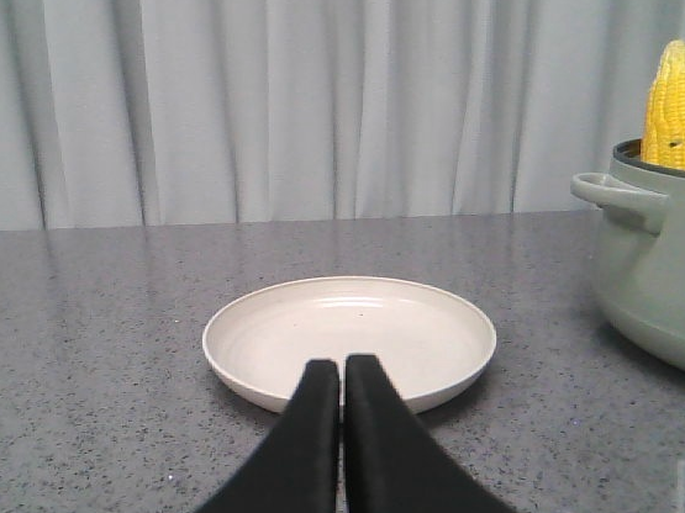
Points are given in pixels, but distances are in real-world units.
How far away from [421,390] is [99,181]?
0.554 metres

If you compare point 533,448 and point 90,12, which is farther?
point 90,12

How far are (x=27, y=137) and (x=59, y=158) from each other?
0.142ft

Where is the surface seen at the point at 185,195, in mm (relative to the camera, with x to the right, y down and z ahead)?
(-202, -78, 788)

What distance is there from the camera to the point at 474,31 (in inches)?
29.54

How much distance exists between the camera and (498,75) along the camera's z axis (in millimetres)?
777

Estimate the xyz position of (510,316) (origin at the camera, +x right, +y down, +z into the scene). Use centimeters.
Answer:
(13.7, 4.9, 50.3)

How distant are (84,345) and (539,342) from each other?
1.118ft

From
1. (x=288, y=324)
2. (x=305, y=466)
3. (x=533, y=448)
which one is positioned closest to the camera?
(x=305, y=466)

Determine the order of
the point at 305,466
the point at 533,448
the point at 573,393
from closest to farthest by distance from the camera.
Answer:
the point at 305,466 → the point at 533,448 → the point at 573,393

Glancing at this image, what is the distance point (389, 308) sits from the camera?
1.612 feet

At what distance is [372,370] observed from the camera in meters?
0.110

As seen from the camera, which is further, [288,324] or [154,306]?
[154,306]

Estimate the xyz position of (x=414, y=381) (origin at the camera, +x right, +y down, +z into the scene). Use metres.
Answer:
(0.046, 0.080, 0.394)

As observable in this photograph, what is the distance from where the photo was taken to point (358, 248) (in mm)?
693

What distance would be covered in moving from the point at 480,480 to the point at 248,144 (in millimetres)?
573

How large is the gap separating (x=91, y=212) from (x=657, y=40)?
0.756 metres

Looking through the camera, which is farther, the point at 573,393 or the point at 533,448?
the point at 573,393

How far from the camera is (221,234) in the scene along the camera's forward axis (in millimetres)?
751

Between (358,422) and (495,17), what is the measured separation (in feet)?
2.459

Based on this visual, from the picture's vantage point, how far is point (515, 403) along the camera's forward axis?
38.0 centimetres

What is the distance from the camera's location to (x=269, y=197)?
0.802 metres

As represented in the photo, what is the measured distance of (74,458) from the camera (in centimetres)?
33.6
